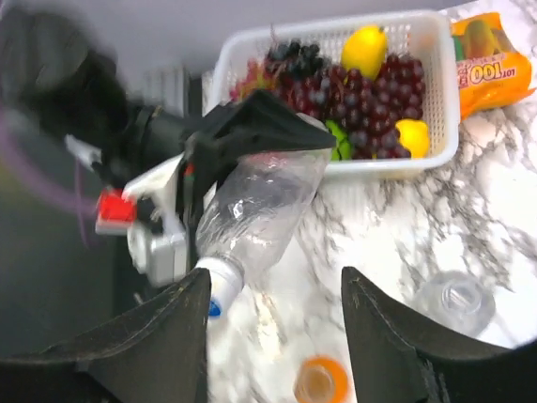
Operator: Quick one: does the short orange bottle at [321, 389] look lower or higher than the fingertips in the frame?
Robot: lower
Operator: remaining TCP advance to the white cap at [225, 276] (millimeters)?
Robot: about 44 mm
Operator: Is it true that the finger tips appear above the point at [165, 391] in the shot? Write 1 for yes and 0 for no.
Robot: 1
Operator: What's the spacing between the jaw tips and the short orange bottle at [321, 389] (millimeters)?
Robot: about 360 mm
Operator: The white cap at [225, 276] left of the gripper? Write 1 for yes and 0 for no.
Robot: 1
